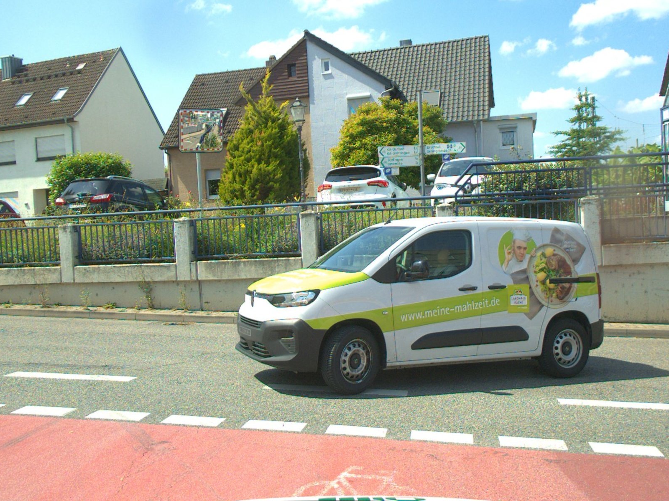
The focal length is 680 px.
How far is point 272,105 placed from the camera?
29.9 meters

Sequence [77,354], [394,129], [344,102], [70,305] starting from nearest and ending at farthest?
1. [77,354]
2. [70,305]
3. [394,129]
4. [344,102]

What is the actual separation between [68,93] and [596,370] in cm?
3955

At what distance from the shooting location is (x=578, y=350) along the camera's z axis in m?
7.92

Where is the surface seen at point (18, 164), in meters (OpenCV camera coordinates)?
(-18.98, -4.92, 40.59)

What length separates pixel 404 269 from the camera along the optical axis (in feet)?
23.4

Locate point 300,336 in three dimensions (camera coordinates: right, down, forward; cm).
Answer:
(-34, 84, 690)

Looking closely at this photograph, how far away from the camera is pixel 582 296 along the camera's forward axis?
7.96 meters

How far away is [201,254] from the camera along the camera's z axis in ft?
44.9

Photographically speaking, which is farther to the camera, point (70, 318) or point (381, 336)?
point (70, 318)

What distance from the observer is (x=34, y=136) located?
40052 millimetres

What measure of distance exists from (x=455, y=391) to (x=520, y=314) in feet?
4.03

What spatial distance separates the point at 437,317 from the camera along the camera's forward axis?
7262mm

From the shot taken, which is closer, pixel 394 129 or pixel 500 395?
pixel 500 395

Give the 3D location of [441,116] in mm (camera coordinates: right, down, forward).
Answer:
(4530, -5422, 28507)

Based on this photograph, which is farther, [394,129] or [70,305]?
[394,129]

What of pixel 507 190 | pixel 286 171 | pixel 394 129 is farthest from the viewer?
pixel 286 171

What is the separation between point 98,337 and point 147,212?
16.9 ft

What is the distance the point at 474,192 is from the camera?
488 inches

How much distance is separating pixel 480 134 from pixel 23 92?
1166 inches

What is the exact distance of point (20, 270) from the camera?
14088 mm

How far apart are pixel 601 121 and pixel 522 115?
939 inches

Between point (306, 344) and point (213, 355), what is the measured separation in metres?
2.59
